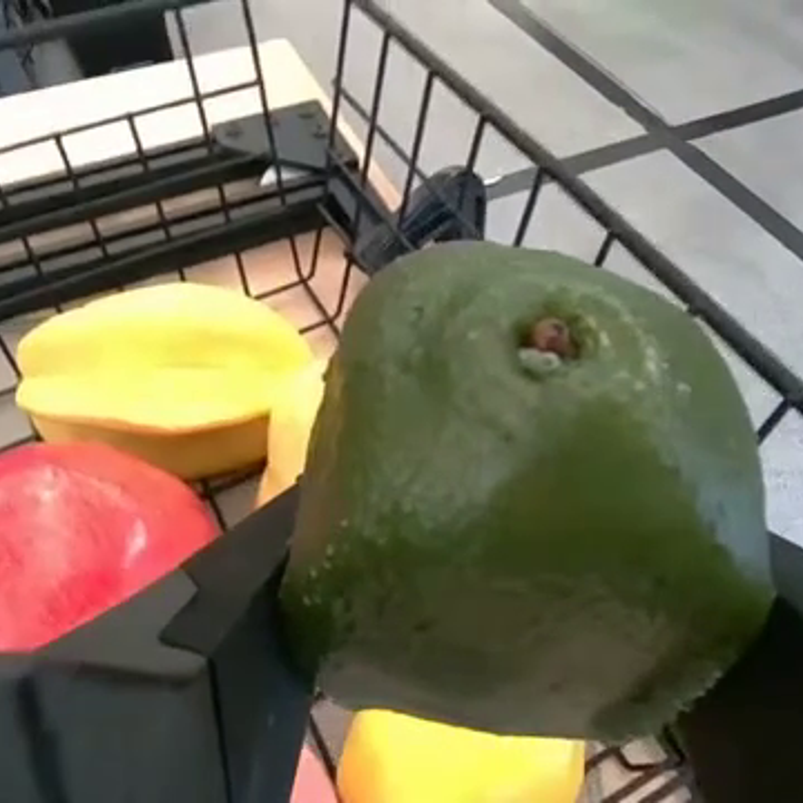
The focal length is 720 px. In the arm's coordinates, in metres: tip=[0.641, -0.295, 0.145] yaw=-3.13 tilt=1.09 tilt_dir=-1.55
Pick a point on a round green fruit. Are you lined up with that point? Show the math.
Round green fruit: at (523, 491)
Spot straight below the gripper: (475, 525)
Gap right in the picture ≈ 0.001 m
Gap up in the picture ≈ -0.021 m (measured in the arm's xy plane; from this camera angle, the point appears above the landing spot)
Picture right, in the arm's axes = (cos(yaw), sin(yaw)) = (cos(-3.13), sin(-3.13)) = (-1.000, -0.012)
Picture up, in the arm's axes = (-sin(yaw), cos(yaw)) = (0.012, -1.000)
Move = gap right · picture right + gap up · picture up = 0.001 · (-1.000, -0.012) + (-0.021) · (0.012, -1.000) = (-0.001, 0.021) m
New position = tip + move = (0.641, -0.295) + (-0.001, 0.021) = (0.640, -0.274) m
Length of the move = √((-0.001)² + 0.021²) = 0.021 m
Lined up (within 0.02 m)? 0.021 ≥ 0.02, so no
